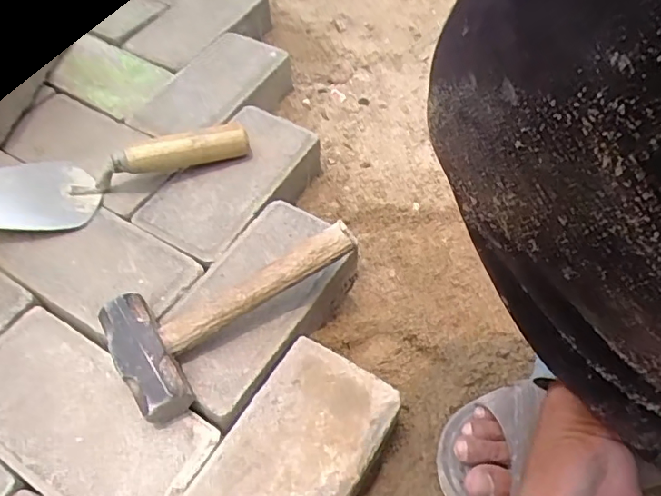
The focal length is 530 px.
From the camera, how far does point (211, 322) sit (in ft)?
1.369

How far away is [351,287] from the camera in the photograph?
1.779 feet

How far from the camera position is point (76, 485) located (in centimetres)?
38.6

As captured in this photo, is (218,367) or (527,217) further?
(218,367)

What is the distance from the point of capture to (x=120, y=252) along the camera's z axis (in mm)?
497

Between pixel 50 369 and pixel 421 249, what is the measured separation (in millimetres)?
369

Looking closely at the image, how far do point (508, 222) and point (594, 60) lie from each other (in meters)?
0.059

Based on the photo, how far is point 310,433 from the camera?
0.408m

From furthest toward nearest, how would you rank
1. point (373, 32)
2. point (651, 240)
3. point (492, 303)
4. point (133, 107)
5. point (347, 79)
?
point (373, 32) > point (347, 79) > point (133, 107) > point (492, 303) > point (651, 240)

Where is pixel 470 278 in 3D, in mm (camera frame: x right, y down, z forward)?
(146, 32, 552)

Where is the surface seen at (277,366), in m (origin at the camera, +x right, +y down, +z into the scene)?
(-0.044, 0.098, 0.439)

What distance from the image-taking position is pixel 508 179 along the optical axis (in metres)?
0.152

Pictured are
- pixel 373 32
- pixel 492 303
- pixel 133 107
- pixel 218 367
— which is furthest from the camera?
pixel 373 32

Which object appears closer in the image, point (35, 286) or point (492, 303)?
point (35, 286)

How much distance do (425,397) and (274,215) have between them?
0.224 metres

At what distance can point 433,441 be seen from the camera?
46.0cm

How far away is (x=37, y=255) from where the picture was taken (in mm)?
493

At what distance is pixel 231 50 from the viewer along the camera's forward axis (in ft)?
2.240

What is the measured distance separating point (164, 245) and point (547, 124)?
431mm

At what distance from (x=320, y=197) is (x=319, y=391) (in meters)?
0.258

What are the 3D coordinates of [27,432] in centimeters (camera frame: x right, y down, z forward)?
(-23.4, 14.3, 40.9)

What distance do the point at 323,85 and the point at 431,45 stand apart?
0.214 metres

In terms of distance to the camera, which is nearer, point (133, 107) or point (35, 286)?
point (35, 286)
